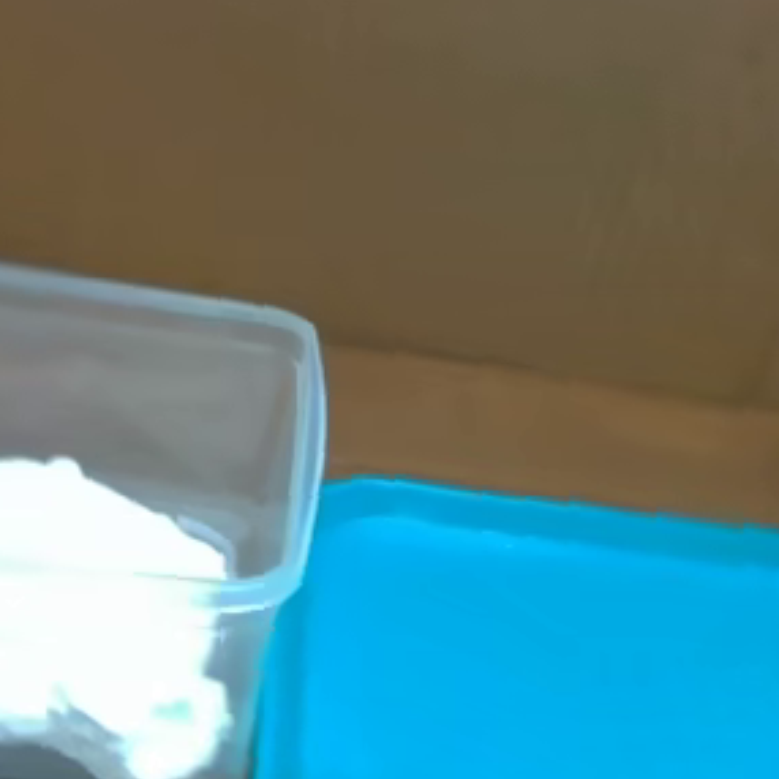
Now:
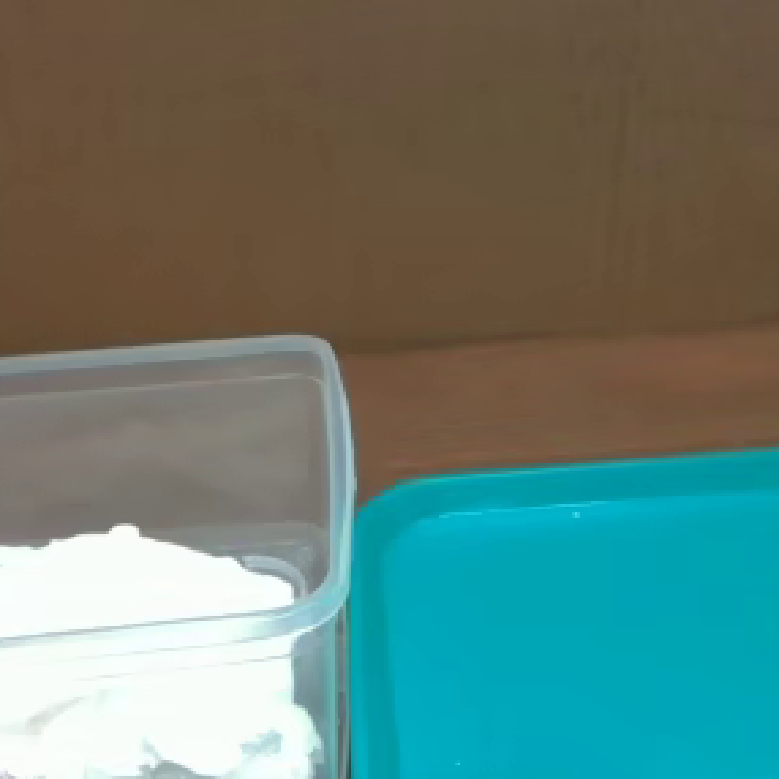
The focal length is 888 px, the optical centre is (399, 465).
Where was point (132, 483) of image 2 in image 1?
[74, 419]
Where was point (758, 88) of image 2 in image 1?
[757, 179]
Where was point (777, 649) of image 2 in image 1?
[676, 714]
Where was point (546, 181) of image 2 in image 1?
[541, 216]
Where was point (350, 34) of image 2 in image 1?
[388, 25]
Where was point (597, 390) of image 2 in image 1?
[546, 429]
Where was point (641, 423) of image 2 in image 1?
[582, 470]
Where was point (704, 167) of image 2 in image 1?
[690, 241]
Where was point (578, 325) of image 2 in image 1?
[539, 362]
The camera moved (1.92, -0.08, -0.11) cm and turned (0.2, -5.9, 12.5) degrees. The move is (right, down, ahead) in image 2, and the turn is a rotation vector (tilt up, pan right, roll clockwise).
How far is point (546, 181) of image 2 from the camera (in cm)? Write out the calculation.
Match in image 1: (541, 216)
Lens distortion: small
With the camera's turn undone = (541, 216) rotated by (-0.2, 5.9, -12.5) degrees = (577, 179)
Shift in x = 577 - 546 = 31 px
Pixels from centre = 577 - 399 = 178 px
Depth = (focal length · move right - pixels from centre · move ahead) / shift = (888 · 1.92 - 178 · (-0.11)) / 31 = (1704.96 - (-19.58)) / 31 = 1724.54 / 31 = 55.6 cm
